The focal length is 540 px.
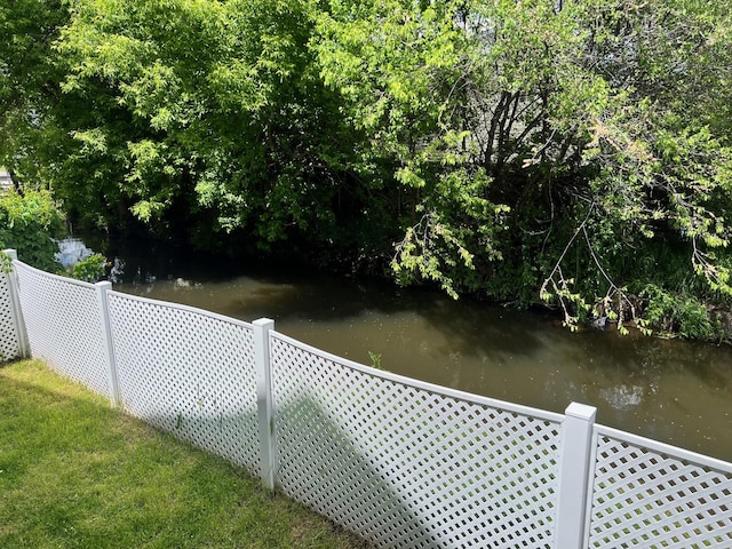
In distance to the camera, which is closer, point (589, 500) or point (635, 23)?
point (589, 500)

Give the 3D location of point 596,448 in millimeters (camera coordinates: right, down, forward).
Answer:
(859, 650, 2012)

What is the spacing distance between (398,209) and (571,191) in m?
2.97

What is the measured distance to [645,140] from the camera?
629 centimetres

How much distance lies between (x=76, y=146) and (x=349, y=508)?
11351 millimetres

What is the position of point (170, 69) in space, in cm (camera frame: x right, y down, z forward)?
(-303, -319, 840)

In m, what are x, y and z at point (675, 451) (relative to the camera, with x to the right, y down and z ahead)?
(1.04, 0.60, 1.82)

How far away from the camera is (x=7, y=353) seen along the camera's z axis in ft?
16.6

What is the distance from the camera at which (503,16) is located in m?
5.98

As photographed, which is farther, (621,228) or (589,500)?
(621,228)

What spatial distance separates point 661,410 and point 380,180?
5328 millimetres

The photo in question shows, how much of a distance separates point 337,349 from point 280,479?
424 cm

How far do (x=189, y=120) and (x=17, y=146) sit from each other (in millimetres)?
5670

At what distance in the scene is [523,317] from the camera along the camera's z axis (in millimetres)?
8438

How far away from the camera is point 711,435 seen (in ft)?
17.4

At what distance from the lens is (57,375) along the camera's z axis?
4766 millimetres

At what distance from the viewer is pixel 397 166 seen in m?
8.85

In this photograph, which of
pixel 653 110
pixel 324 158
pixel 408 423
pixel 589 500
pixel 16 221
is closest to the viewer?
pixel 589 500

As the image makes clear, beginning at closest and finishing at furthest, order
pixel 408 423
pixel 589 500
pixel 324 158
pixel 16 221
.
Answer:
pixel 589 500 → pixel 408 423 → pixel 16 221 → pixel 324 158

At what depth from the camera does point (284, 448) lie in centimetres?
319

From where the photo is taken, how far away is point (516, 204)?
28.9 feet

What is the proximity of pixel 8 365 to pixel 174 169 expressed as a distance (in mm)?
6051

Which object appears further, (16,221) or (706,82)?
(706,82)
